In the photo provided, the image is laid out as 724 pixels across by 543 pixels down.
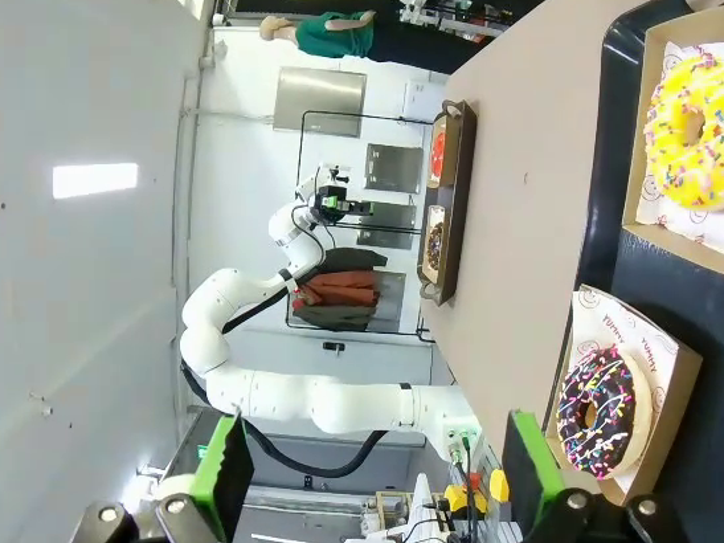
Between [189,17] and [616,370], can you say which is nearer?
[616,370]

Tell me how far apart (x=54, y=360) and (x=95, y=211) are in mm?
923

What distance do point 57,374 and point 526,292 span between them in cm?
262.8

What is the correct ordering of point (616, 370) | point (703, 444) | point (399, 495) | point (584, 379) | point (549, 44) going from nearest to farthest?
point (703, 444), point (616, 370), point (584, 379), point (549, 44), point (399, 495)

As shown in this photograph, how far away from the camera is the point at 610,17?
37.0 cm

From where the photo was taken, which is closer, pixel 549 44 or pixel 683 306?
pixel 683 306

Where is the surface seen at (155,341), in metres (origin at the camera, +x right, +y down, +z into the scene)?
(-1.750, 0.576, 3.782)

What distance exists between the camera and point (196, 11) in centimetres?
350.3

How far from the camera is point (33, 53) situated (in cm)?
166.9

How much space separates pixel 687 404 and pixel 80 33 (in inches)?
109.62

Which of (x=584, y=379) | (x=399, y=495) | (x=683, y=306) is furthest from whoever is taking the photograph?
(x=399, y=495)

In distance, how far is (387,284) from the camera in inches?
170.70

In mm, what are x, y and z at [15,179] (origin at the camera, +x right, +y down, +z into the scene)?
(-1569, -433, 1751)

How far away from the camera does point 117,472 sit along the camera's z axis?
3.056 m

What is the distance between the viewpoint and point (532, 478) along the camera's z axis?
0.334 feet

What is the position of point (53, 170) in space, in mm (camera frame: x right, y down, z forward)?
(-1571, -531, 2065)

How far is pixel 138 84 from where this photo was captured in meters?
2.830

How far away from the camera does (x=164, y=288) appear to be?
390.7 cm

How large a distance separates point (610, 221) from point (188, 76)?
408.6cm

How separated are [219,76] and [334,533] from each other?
4.257 m

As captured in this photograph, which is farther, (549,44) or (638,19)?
(549,44)

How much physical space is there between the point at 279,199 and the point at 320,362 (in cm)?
153.6

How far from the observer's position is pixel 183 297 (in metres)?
4.301
